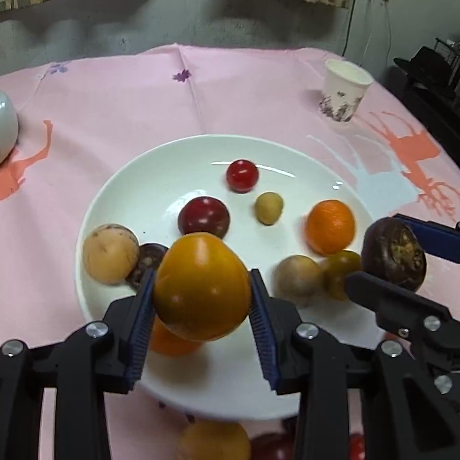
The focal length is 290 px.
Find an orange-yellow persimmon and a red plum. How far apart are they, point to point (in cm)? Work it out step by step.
Orange-yellow persimmon: at (201, 285), depth ~ 9.4 cm
Red plum: at (203, 216), depth ~ 21.6 cm
Difference across the image ~ 1.7 cm
Depth difference = 21.6 - 9.4 = 12.2 cm
Straight-line distance = sqrt(difference across the image**2 + depth difference**2) = sqrt(1.7**2 + 12.2**2) = 12.3 cm
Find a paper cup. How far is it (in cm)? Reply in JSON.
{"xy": [344, 96], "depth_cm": 34.0}
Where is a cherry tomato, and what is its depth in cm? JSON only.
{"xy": [241, 175], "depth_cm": 26.5}
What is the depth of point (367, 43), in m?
0.948
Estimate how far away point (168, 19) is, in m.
0.803
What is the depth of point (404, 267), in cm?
10.9
